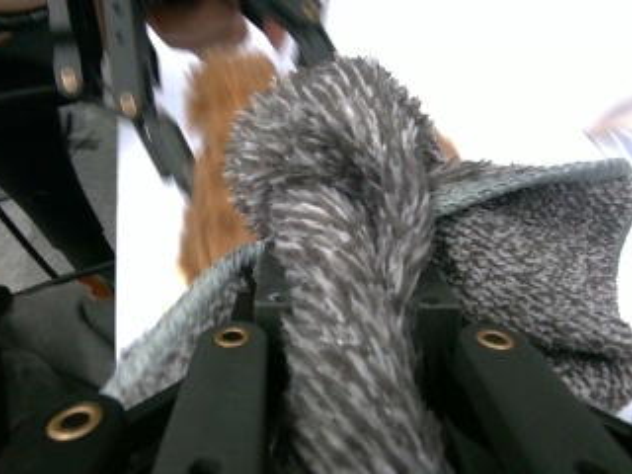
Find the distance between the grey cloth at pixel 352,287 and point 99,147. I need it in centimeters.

approx. 138.9 centimeters

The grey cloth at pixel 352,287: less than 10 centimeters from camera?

yes

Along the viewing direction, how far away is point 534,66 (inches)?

approx. 11.7 inches

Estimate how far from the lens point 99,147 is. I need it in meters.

approx. 1.264 meters

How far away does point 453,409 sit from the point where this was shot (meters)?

approx. 0.071 meters

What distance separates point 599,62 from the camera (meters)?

approx. 0.292 meters

